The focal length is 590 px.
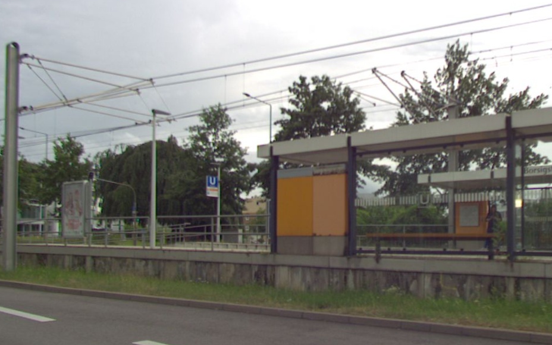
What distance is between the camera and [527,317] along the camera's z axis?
8853 mm

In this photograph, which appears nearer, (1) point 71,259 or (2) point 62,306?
(2) point 62,306

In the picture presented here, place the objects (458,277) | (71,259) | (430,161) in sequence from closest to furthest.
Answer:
(458,277) < (71,259) < (430,161)

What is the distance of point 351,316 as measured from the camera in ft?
31.6

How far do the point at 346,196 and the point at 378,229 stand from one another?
3.70ft

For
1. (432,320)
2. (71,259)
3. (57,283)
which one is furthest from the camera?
(71,259)

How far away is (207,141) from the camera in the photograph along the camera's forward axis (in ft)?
162

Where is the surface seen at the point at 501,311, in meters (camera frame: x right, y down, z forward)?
(3.66, 2.18, 9.15)

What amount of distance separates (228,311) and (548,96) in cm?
2894

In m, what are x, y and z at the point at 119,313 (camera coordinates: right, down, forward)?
(-2.92, 2.59, 11.36)

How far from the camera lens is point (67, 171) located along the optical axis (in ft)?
203

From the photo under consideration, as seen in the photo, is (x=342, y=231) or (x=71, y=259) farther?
(x=71, y=259)

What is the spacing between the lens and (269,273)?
14252 millimetres

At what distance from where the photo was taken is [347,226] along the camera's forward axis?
12997 millimetres

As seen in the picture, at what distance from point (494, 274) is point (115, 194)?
47.1 meters

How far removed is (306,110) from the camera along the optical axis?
41949mm

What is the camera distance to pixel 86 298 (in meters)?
14.3

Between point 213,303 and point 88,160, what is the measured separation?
53.9m

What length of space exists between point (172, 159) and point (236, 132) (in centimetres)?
1025

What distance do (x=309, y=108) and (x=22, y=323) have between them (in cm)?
3293

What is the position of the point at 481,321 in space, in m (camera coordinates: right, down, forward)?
(3.09, 2.17, 8.51)

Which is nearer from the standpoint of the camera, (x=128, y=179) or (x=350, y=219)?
(x=350, y=219)

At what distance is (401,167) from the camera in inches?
1477
